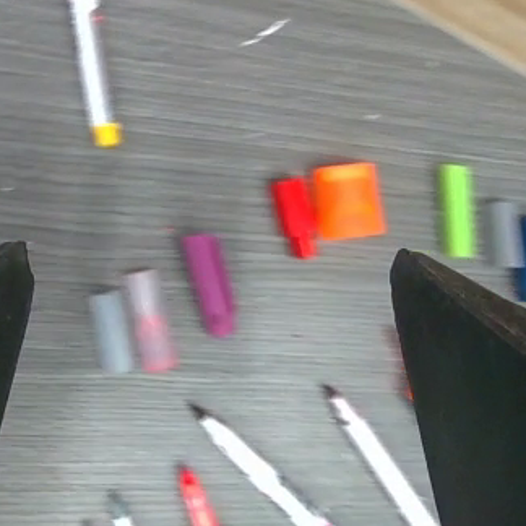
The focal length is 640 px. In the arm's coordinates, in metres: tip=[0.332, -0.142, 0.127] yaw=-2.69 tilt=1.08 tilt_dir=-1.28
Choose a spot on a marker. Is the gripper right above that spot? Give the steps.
Marker: pixel (357, 429)
Going straight down, the gripper lands at: (137, 273)
Offset right in the image ≈ 0.094 m
Offset up in the image ≈ -0.063 m
Image right, in the arm's axes = (cos(yaw), sin(yaw)) = (cos(-2.69), sin(-2.69)) = (-0.900, -0.436)
Image up, in the arm's axes = (-sin(yaw), cos(yaw)) = (0.436, -0.900)
Move = offset right * image right + offset up * image up = 0.094 * (-0.900, -0.436) + (-0.063) * (0.436, -0.900) = (-0.112, 0.016) m
Target = tip + move = (0.332, -0.142) + (-0.112, 0.016) = (0.220, -0.126) m
Length of the move = sqrt((-0.112)^2 + 0.016^2) = 0.113 m
Lined up (within 0.02 m)? 0.113 >= 0.02, so no
